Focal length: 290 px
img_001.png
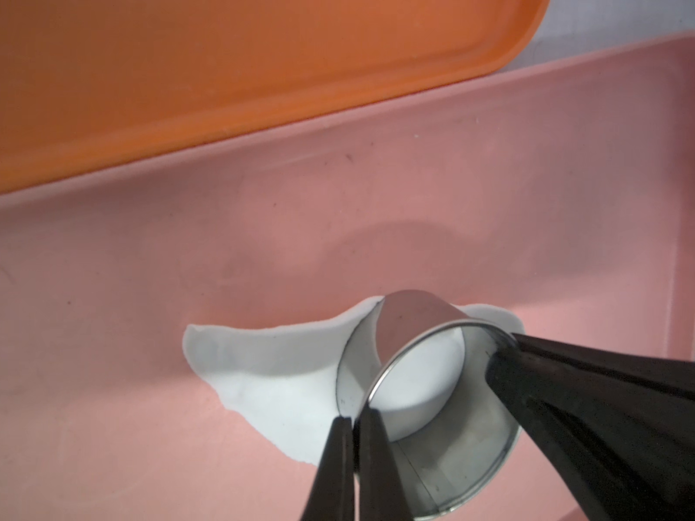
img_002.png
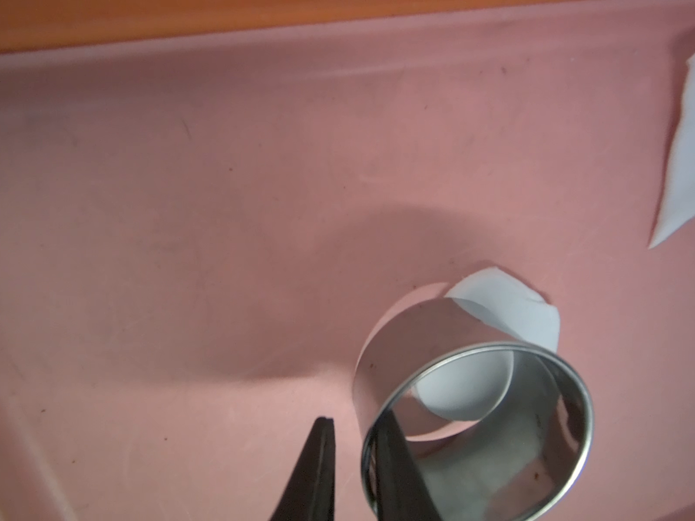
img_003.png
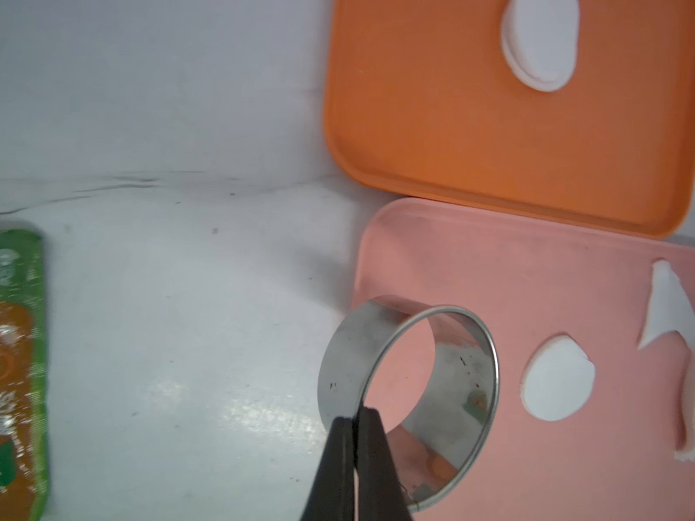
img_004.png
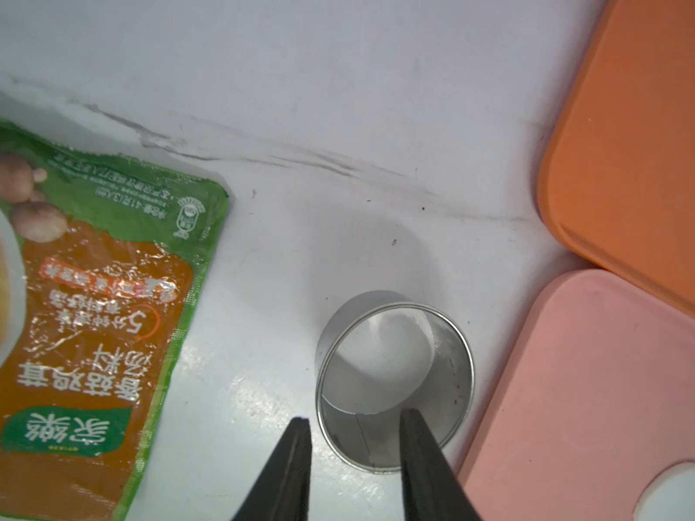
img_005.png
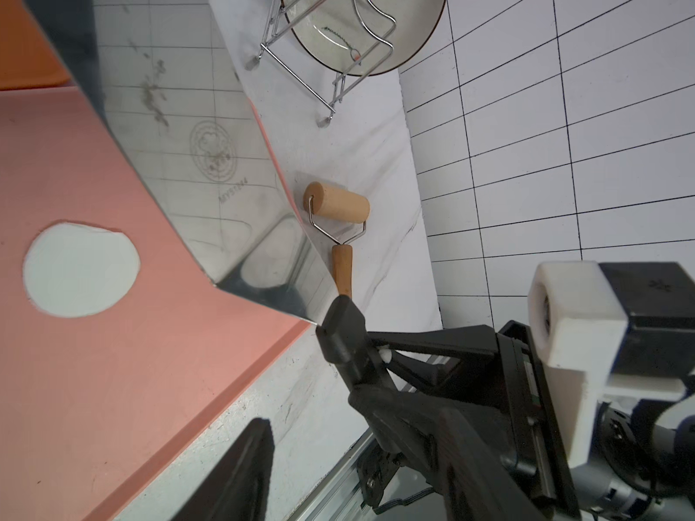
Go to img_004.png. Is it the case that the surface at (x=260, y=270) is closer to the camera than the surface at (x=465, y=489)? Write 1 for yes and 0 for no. 1
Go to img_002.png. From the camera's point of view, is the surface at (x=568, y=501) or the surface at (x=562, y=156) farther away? the surface at (x=568, y=501)
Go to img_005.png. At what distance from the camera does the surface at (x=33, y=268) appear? 0.190 m
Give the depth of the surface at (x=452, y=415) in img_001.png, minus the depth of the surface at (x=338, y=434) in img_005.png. -0.294 m
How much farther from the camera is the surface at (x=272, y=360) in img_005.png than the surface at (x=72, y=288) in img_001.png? 0.255 m
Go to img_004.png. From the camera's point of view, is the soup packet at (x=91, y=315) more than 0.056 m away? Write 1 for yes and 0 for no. 1
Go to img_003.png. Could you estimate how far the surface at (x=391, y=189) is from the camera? 0.187 m
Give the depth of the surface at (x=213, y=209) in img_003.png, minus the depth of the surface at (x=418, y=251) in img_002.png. 0.053 m
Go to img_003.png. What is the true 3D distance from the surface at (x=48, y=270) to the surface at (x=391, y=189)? 0.194 m
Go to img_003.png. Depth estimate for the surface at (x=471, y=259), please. 0.214 m
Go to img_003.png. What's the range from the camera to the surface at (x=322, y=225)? 0.182 m
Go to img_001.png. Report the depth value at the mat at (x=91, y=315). 0.086 m
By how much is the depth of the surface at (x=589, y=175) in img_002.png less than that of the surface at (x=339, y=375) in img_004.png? 0.033 m
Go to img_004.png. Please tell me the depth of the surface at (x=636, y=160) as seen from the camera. 0.176 m
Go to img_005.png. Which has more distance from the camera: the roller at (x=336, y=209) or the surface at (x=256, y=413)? the roller at (x=336, y=209)
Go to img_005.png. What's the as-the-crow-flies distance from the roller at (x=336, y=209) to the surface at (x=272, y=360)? 0.194 m
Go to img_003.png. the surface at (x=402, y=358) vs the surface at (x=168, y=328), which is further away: the surface at (x=402, y=358)
